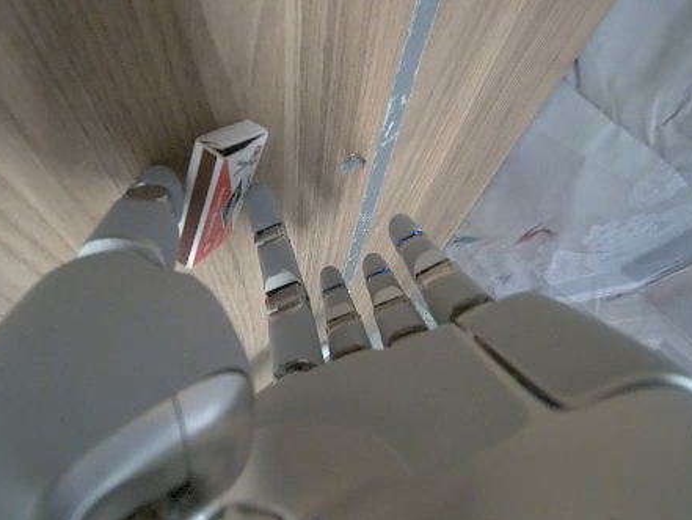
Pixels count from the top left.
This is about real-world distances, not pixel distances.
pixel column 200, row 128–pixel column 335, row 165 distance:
99 mm
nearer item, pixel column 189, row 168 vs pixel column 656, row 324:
pixel column 189, row 168
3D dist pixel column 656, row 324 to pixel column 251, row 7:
502 mm
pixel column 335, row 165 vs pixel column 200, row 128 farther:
pixel column 335, row 165
